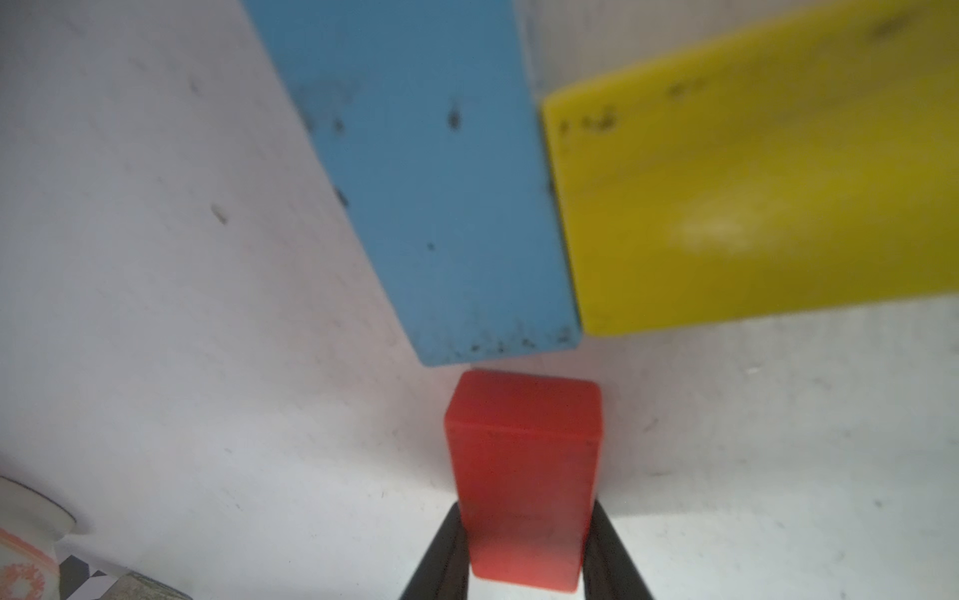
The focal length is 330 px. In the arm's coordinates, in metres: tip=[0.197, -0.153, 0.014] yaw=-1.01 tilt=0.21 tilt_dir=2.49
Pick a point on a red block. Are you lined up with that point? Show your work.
Red block: at (521, 458)
Where the gripper would land: (505, 508)
Offset right in the image ~ 0.005 m
Offset up in the image ~ 0.038 m
Image right, in the arm's axes = (cos(yaw), sin(yaw)) = (cos(-1.01), sin(-1.01)) = (0.532, -0.847)
Image up, in the arm's axes = (-sin(yaw), cos(yaw)) = (0.847, 0.532)
Move = offset right * image right + offset up * image up = 0.005 * (0.532, -0.847) + 0.038 * (0.847, 0.532) = (0.035, 0.016) m
Goal = tip + move = (0.197, -0.153) + (0.035, 0.016) = (0.232, -0.137) m
Distance to move = sqrt(0.035**2 + 0.016**2) = 0.038 m
Lined up (within 0.02 m)? 0.038 >= 0.02, so no
